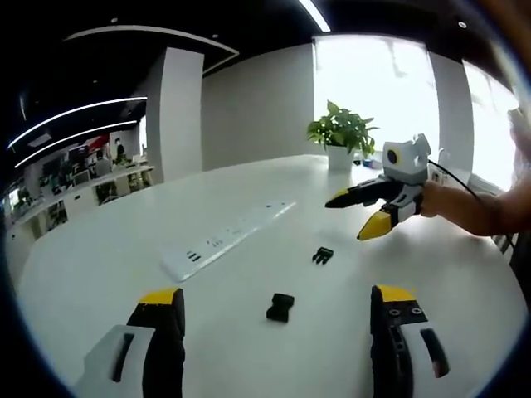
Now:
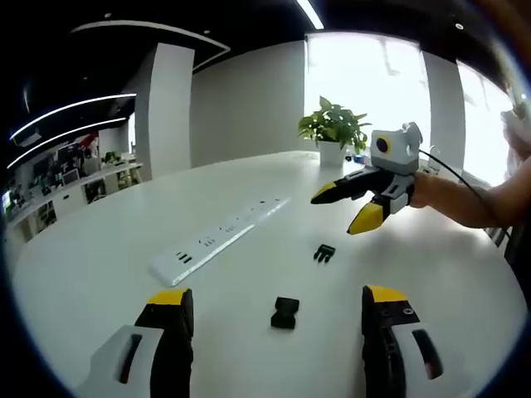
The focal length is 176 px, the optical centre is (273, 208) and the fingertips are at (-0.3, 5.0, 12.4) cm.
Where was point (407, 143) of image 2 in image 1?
[416, 154]
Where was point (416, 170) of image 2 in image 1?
[425, 180]
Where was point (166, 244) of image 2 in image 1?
[175, 244]
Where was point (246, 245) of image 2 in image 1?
[251, 246]
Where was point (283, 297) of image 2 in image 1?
[280, 294]
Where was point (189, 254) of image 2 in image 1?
[198, 254]
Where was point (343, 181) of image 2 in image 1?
[356, 188]
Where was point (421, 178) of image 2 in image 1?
[430, 188]
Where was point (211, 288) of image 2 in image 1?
[215, 286]
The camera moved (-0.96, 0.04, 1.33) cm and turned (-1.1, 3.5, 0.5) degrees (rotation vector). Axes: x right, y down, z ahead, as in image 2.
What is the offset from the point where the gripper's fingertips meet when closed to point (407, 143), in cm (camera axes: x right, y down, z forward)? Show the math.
In image 1: (416, 154)
Lens distortion: too large to triangulate
Depth ≈ 18.3 cm
Right of the camera ≈ 19.0 cm
Down from the camera ≈ -9.3 cm
Offset = (right, down, depth) - fingertips = (19.0, -9.3, 18.3) - (-0.3, 5.0, 12.4) = (19.3, -14.3, 5.9) cm
Is that point where the fingertips would close? no
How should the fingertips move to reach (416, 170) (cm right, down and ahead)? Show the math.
In image 1: (425, 180)
Lens distortion: too large to triangulate
Depth ≈ 19.3 cm
Right of the camera ≈ 21.0 cm
Down from the camera ≈ -5.7 cm
Offset = (right, down, depth) - fingertips = (21.0, -5.7, 19.3) - (-0.3, 5.0, 12.4) = (21.3, -10.7, 6.9) cm
Is that point where the fingertips would close? no
